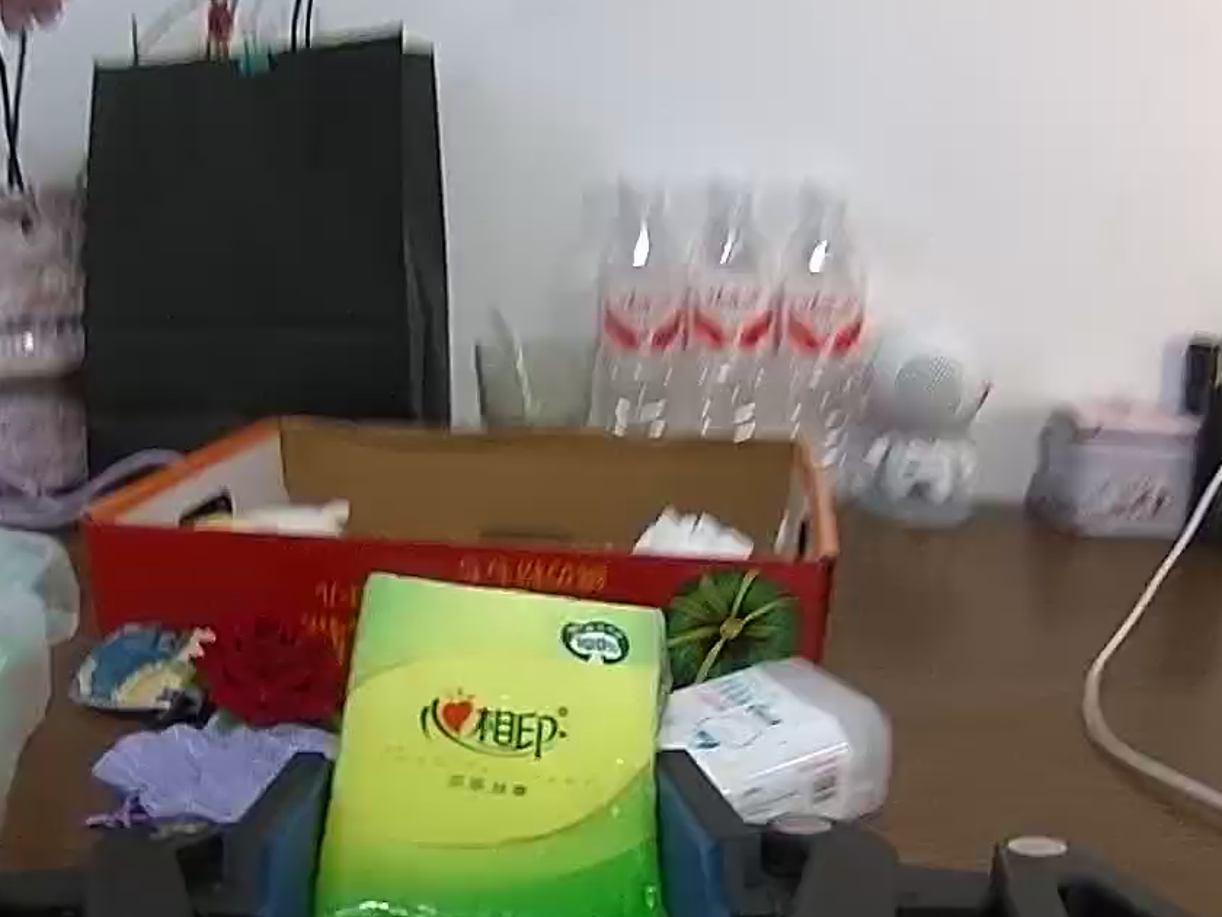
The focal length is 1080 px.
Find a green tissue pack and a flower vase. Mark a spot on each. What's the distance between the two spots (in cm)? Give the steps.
Green tissue pack: at (490, 815), depth ≈ 12.8 cm
Flower vase: at (15, 249), depth ≈ 74.5 cm
Gap in the image plane ≈ 43.4 cm
Depth gap = 74.5 - 12.8 = 61.7 cm
Total distance = √(gap in the image plane² + depth gap²) = √(43.4² + 61.7²) = 75.4 cm
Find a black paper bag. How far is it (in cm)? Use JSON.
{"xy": [265, 217], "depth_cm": 70.7}
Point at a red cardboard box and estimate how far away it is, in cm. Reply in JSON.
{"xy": [547, 513], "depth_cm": 65.4}
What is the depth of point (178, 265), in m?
0.73
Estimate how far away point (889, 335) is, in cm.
70.4
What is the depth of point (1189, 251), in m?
0.67
